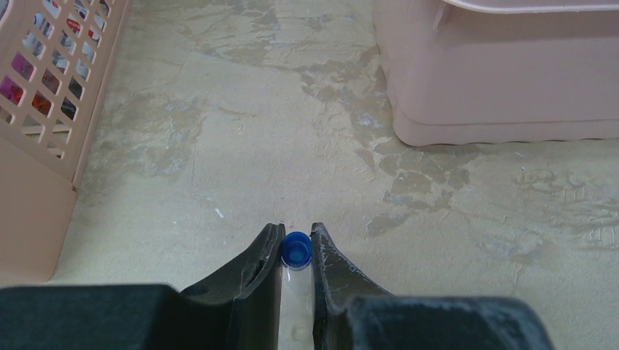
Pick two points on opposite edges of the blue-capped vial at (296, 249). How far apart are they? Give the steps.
True span ≈ 1.4 cm
Endpoints: (296, 232), (296, 268)
Apparent span = 268 − 232 = 36 px
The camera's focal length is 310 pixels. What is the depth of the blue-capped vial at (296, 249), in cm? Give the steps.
Distance = focal length × true span / apparent span = 310 × 1.4 / 36 = 12.1 cm
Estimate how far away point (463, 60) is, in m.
0.151
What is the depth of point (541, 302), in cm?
19.5
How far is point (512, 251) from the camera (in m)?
0.210
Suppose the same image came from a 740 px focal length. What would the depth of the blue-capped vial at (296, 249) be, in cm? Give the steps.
Distance = focal length × true span / apparent span = 740 × 1.4 / 36 = 28.8 cm
